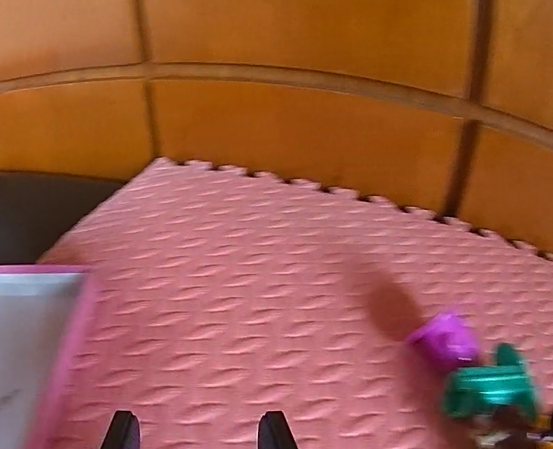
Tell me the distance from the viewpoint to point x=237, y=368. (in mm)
260

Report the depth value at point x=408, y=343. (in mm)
291

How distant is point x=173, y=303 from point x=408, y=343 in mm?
183

